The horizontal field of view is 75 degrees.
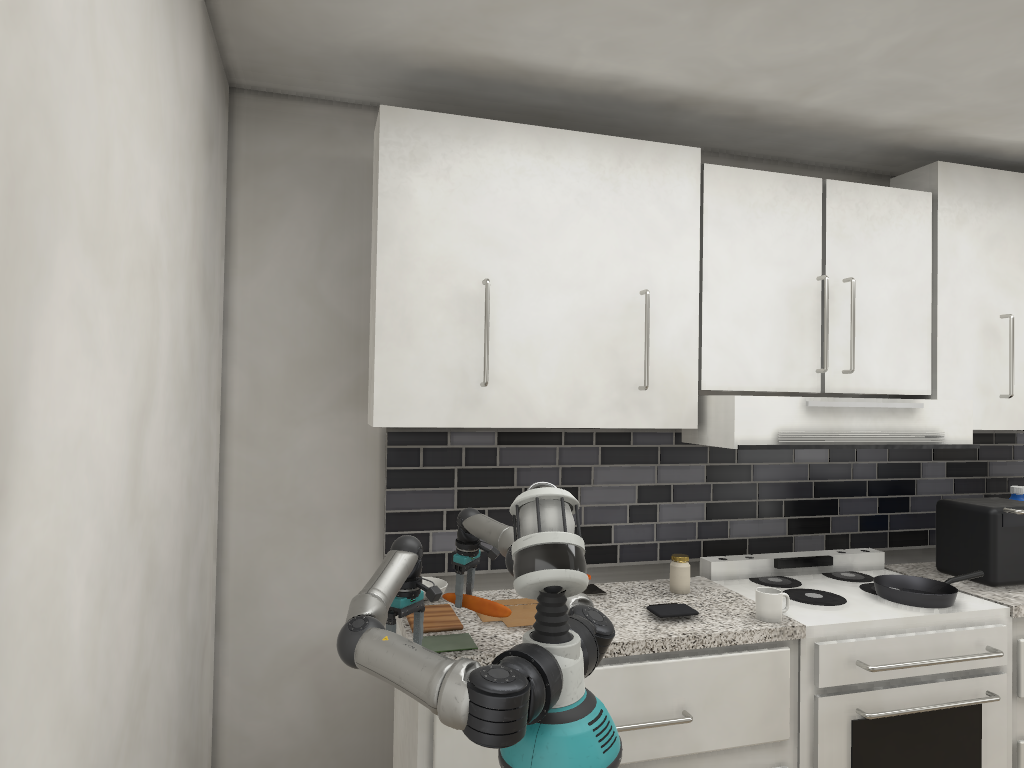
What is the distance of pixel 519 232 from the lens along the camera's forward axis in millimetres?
2250

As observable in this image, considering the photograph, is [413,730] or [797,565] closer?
[413,730]

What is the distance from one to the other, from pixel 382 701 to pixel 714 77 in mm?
2541

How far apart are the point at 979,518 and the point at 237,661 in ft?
9.168

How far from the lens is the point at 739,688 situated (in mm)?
1990

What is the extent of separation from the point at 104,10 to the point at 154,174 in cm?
37.9

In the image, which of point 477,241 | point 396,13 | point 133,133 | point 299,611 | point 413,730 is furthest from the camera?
point 299,611

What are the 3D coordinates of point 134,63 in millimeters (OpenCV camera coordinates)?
(-681, -578, 1213)

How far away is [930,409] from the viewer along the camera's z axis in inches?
98.21

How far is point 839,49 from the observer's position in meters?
2.092

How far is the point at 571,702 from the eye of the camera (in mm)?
1150

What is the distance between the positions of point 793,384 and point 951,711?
118.0cm

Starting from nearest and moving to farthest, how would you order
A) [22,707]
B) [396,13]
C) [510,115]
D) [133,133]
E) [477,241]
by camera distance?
[22,707]
[133,133]
[396,13]
[477,241]
[510,115]

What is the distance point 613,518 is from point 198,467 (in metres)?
1.569

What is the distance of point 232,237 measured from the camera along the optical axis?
7.912ft

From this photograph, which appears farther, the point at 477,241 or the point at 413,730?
the point at 477,241

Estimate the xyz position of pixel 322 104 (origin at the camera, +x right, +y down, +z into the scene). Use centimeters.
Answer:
(-70.6, -104.2, 250.5)

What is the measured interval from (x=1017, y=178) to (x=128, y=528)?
3.493m

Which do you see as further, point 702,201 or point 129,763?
point 702,201

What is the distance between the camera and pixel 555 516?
1.233 metres

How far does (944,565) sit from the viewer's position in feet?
8.807

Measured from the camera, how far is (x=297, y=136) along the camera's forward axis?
247.9cm

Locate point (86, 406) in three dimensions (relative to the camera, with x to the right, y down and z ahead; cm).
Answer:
(-63.5, 3.4, 100.3)
